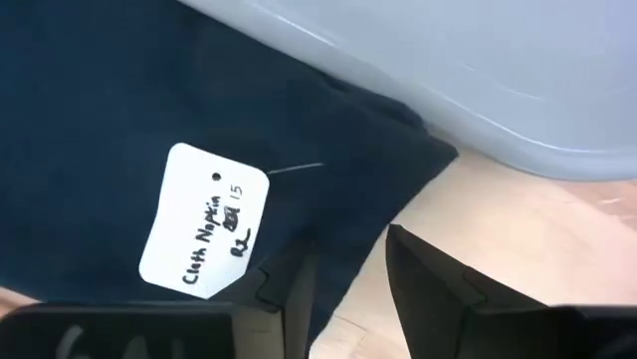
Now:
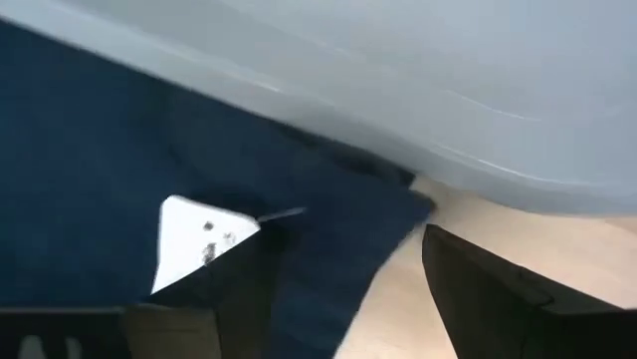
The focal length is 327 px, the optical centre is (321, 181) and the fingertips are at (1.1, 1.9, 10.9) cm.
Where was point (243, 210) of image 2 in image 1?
[254, 164]
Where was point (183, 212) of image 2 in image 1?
[190, 161]
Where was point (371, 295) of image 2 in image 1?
[369, 262]
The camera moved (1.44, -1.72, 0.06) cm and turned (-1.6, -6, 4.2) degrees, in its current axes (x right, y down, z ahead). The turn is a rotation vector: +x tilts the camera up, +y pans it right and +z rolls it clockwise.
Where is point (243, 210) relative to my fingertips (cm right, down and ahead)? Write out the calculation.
In image 1: (254, 164)
Lens distortion: small
With the camera's turn undone = (254, 164) rotated by (1.6, 6, -4.2) degrees = (288, 159)
Parallax in y = 159 − 210 = -51 px
Pixels from centre = 159 − 181 = -22 px
Depth = (focal length × move down − pixels from centre × move ahead) ÷ parallax = (327 × (-1.72) − (-22) × 0.06) ÷ (-51) = (-562.44 − (-1.32)) ÷ (-51) = -561.12 ÷ (-51) = 11.0 cm
Right of the camera = (x − centre x) × depth ÷ focal length = (243 − 321) × 11.0 ÷ 327 = -2.6 cm
Down from the camera = (y − centre y) × depth ÷ focal length = (210 − 181) × 11.0 ÷ 327 = 1.0 cm
From the fingertips = (right, down, depth) − fingertips = (-2.6, 1.0, 11.0) − (1.1, 1.9, 10.9) = (-3.7, -0.9, 0.1) cm
Between the fingers? maybe
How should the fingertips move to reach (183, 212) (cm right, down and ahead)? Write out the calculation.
In image 1: (190, 161)
Lens distortion: small
With the camera's turn undone = (190, 161) rotated by (1.6, 6, -4.2) degrees = (227, 161)
Parallax in y = 161 − 212 = -51 px
Pixels from centre = 161 − 181 = -20 px
Depth = (focal length × move down − pixels from centre × move ahead) ÷ parallax = (327 × (-1.72) − (-20) × 0.06) ÷ (-51) = (-562.44 − (-1.2)) ÷ (-51) = -561.24 ÷ (-51) = 11.0 cm
Right of the camera = (x − centre x) × depth ÷ focal length = (183 − 321) × 11.0 ÷ 327 = -4.6 cm
Down from the camera = (y − centre y) × depth ÷ focal length = (212 − 181) × 11.0 ÷ 327 = 1.0 cm
From the fingertips = (right, down, depth) − fingertips = (-4.6, 1.0, 11.0) − (1.1, 1.9, 10.9) = (-5.7, -0.9, 0.1) cm
Between the fingers? no
